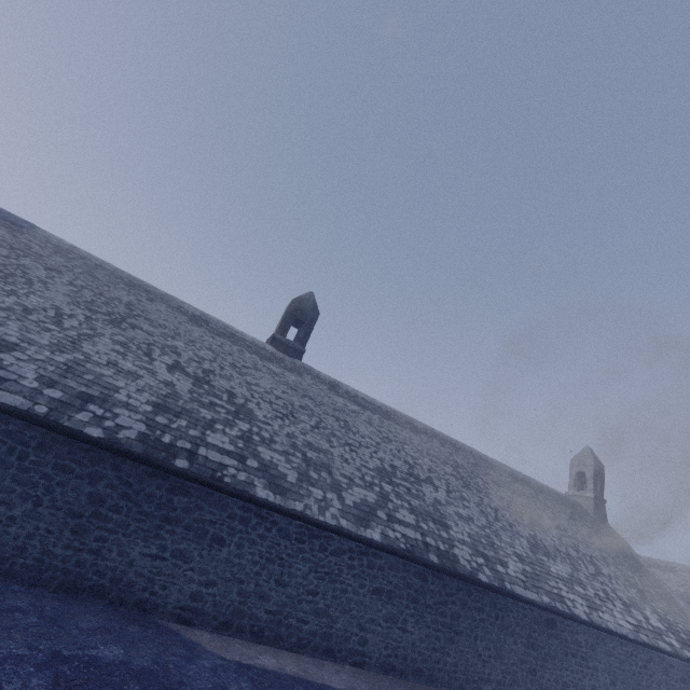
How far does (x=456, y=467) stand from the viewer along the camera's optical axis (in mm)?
17312

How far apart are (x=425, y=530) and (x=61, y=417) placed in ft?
35.3

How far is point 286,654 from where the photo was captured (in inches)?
320

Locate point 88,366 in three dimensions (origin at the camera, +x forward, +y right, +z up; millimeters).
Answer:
(9375, -6958, -571)

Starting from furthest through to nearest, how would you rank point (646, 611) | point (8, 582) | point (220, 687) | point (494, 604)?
point (646, 611), point (494, 604), point (8, 582), point (220, 687)

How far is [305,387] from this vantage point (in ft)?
52.3

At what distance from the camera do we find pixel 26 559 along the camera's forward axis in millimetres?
6887

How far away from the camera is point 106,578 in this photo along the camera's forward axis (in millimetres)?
7312

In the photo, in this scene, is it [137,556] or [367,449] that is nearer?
[137,556]

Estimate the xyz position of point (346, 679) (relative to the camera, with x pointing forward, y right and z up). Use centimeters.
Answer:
(805, 4, -782)

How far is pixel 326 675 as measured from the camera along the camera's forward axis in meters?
7.88

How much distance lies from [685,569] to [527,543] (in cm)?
2765

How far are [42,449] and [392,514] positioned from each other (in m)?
9.52

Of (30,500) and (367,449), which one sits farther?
(367,449)

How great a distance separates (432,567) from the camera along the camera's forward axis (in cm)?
1034

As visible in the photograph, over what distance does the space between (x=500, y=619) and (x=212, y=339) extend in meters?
14.5

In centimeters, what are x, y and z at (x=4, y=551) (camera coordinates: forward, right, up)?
(679, -669, -406)

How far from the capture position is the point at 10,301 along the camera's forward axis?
9.76 meters

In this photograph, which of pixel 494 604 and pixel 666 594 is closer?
pixel 494 604

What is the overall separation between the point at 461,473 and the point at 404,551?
796 centimetres

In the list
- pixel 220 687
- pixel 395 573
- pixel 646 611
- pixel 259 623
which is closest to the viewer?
pixel 220 687

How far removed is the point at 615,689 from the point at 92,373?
20185 mm

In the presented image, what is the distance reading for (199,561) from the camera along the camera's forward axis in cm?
809
